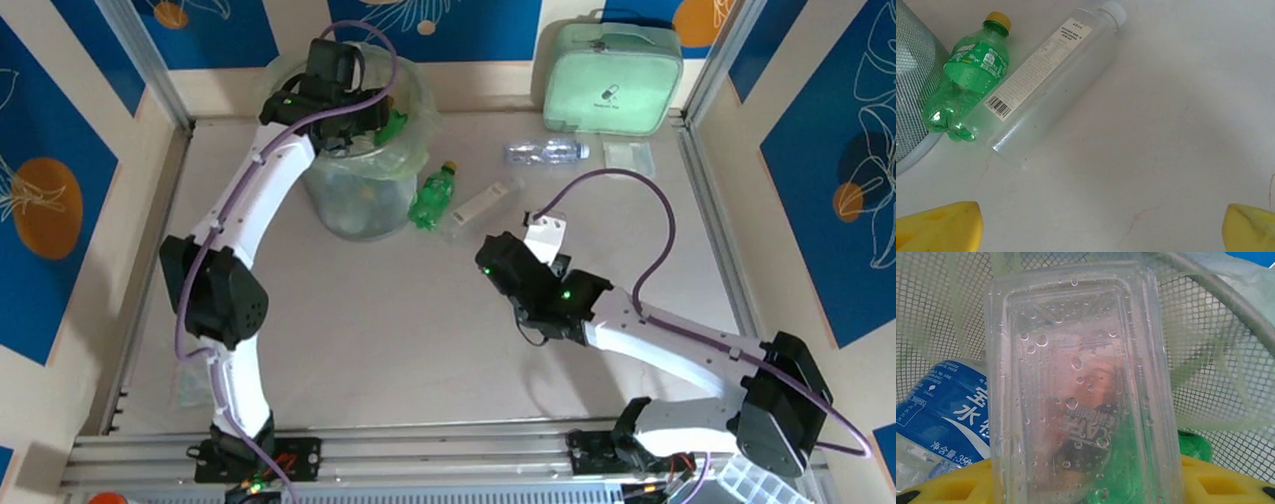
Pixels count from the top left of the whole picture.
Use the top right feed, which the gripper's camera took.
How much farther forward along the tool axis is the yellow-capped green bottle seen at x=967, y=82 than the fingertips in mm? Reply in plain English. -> Around 211 mm to go.
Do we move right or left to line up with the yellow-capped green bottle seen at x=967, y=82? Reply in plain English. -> The answer is left.
